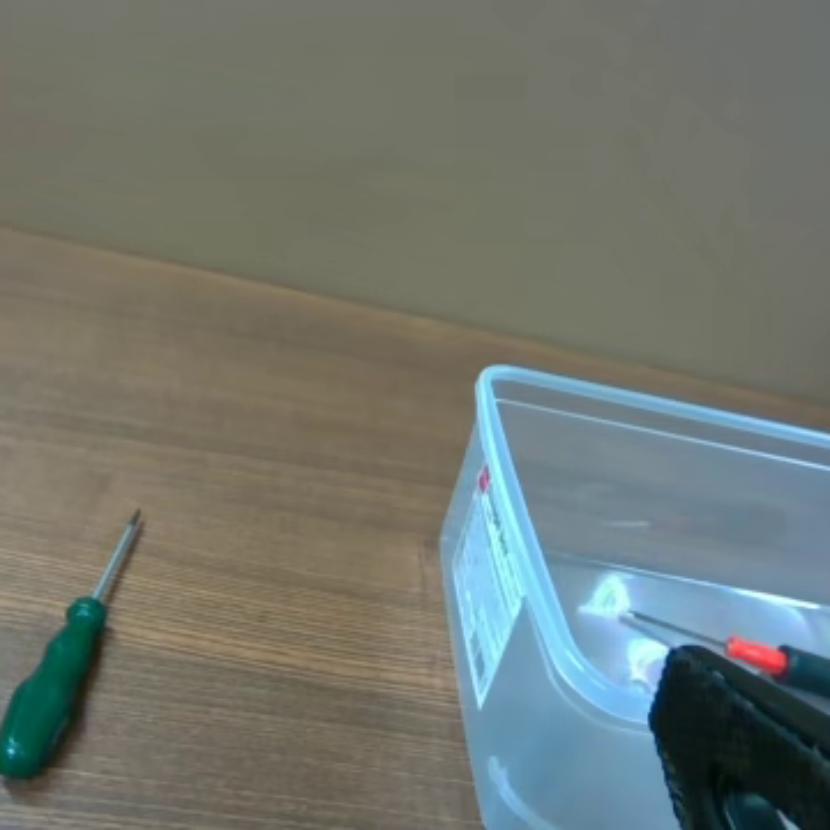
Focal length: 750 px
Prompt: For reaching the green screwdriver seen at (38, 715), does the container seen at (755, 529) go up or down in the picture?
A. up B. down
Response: B.

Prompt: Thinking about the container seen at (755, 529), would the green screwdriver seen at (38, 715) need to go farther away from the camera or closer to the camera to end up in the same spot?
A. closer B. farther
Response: B.

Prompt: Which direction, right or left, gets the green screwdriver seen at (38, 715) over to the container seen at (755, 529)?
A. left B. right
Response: B.

